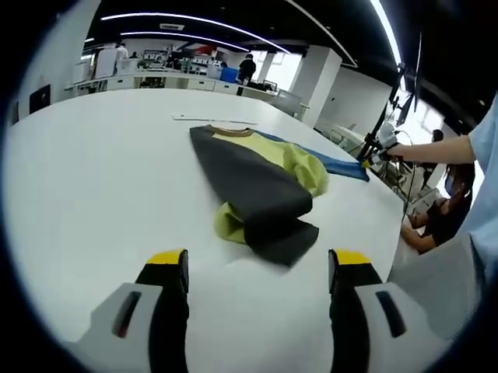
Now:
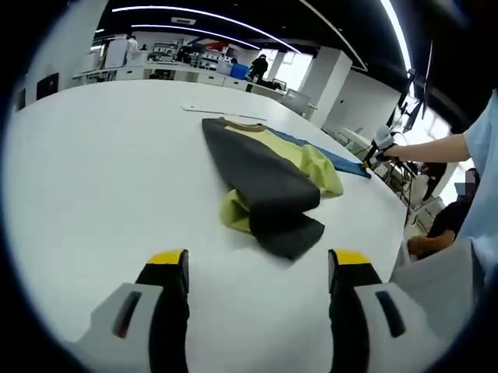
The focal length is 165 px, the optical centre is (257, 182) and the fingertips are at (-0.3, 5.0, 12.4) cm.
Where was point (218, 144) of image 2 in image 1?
[207, 154]
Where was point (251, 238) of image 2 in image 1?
[247, 248]
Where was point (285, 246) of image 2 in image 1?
[281, 253]
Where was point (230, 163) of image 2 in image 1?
[220, 173]
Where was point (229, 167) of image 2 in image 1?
[220, 178]
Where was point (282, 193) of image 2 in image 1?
[275, 201]
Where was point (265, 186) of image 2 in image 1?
[257, 195]
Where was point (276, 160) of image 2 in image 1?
[266, 166]
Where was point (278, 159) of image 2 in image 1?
[269, 165]
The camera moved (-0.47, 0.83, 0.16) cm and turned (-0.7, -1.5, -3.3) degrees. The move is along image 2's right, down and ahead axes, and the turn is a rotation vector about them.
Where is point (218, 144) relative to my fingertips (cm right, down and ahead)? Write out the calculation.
Same point in image 1: (207, 154)
Lens distortion: small
Without the rotation = (207, 154) rotated by (0.7, 1.5, 3.3) degrees = (213, 149)
Shift in x = 213 - 218 = -5 px, too small to triangulate
Depth by eye ≈ 26.9 cm
Right of the camera ≈ -6.6 cm
Down from the camera ≈ -6.4 cm
From the fingertips = (right, down, depth) - fingertips = (-6.6, -6.4, 26.9) - (-0.3, 5.0, 12.4) = (-6.3, -11.4, 14.5) cm
Would the fingertips close on that exact spot? no
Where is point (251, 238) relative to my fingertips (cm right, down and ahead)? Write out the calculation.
Same point in image 1: (247, 248)
Lens distortion: small
Without the rotation = (247, 248) rotated by (0.7, 1.5, 3.3) degrees = (248, 245)
Shift in y = 245 - 238 = 7 px, too small to triangulate
Depth by eye ≈ 16.9 cm
Right of the camera ≈ -0.6 cm
Down from the camera ≈ 6.0 cm
From the fingertips = (right, down, depth) - fingertips = (-0.6, 6.0, 16.9) - (-0.3, 5.0, 12.4) = (-0.3, 1.0, 4.5) cm
Would the fingertips close on that exact spot? no
